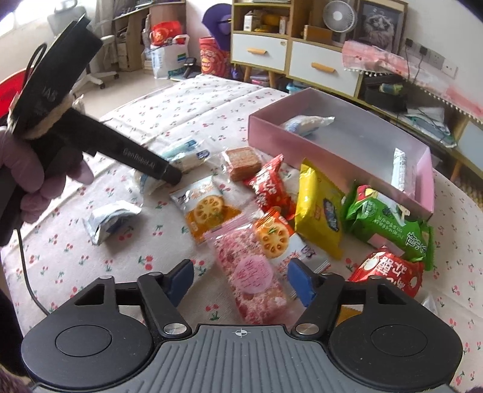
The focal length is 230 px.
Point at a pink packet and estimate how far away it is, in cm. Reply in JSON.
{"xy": [254, 272], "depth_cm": 15.3}
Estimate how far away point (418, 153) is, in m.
0.301
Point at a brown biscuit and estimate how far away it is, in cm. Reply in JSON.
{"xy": [243, 161], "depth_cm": 24.7}
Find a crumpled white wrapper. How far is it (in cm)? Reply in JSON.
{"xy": [109, 217], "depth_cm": 19.1}
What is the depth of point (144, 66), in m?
1.741
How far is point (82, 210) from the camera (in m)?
0.217
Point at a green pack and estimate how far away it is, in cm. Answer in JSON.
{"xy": [389, 220], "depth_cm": 17.7}
